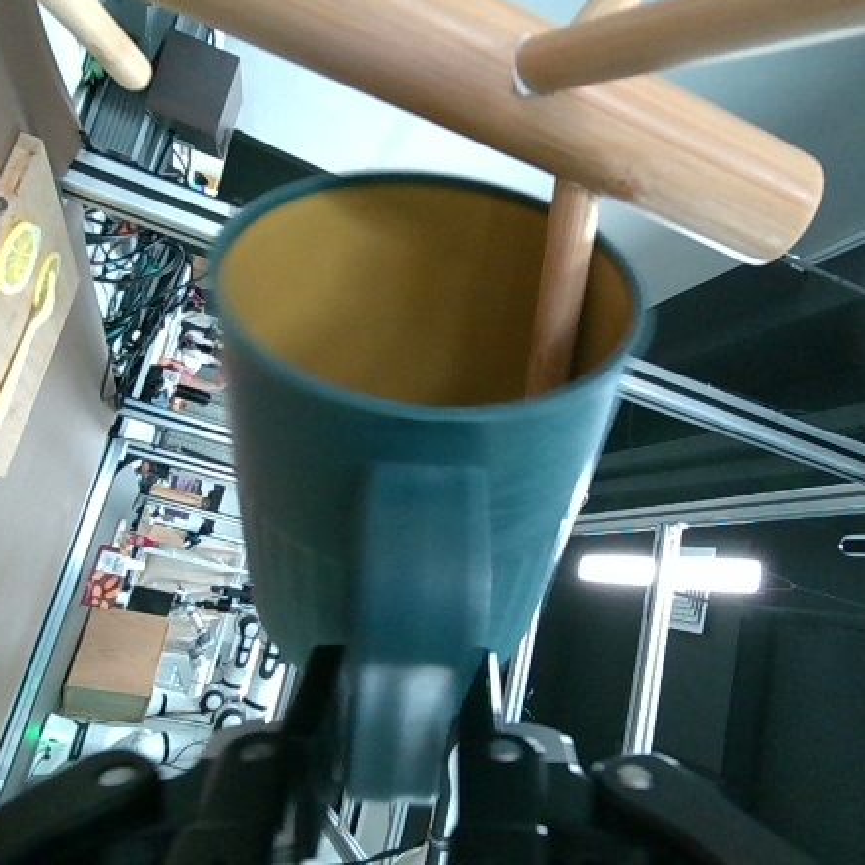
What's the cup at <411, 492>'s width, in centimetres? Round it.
6

